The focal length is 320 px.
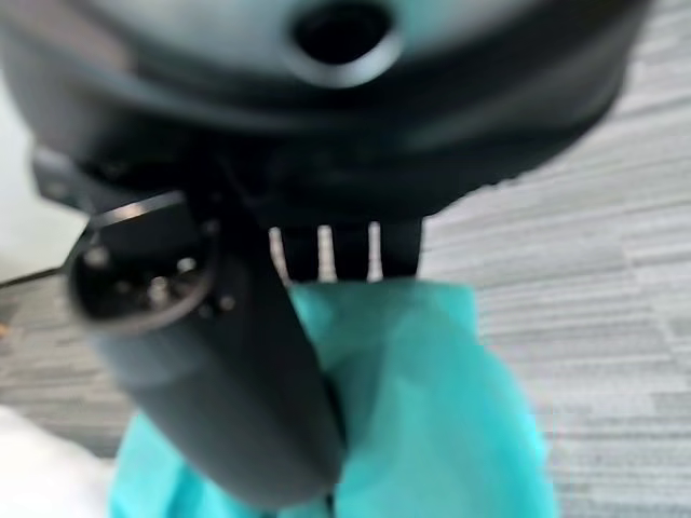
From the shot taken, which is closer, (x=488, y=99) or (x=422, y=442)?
(x=488, y=99)

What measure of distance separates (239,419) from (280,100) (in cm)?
5.5

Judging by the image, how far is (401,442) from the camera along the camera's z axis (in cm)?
7.9

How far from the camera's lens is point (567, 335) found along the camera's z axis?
1.782ft

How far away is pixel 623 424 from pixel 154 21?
64.5cm

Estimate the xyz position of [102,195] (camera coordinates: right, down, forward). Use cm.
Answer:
(-4.1, -1.3, 5.5)

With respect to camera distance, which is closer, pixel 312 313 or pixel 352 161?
pixel 352 161

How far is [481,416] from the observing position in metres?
0.084

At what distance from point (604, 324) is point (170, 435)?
65.6cm

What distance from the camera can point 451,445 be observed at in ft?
0.262

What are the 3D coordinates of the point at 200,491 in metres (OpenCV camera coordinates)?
(-0.037, 0.057, 0.084)

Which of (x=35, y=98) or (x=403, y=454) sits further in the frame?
(x=403, y=454)

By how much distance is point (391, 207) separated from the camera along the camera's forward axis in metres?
0.073

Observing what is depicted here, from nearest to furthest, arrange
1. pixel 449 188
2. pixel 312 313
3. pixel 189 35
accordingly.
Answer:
pixel 189 35 < pixel 449 188 < pixel 312 313

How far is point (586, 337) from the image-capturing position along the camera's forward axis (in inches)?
20.92

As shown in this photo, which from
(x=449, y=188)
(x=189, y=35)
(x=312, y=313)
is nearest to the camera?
(x=189, y=35)

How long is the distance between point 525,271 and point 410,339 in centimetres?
60.7

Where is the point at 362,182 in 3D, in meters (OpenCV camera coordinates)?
(0.003, -0.017, 0.063)

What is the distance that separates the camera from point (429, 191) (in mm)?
67

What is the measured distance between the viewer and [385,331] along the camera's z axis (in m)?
0.091

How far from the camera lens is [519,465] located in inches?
3.40

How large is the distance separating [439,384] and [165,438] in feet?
0.206

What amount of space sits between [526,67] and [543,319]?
0.622m
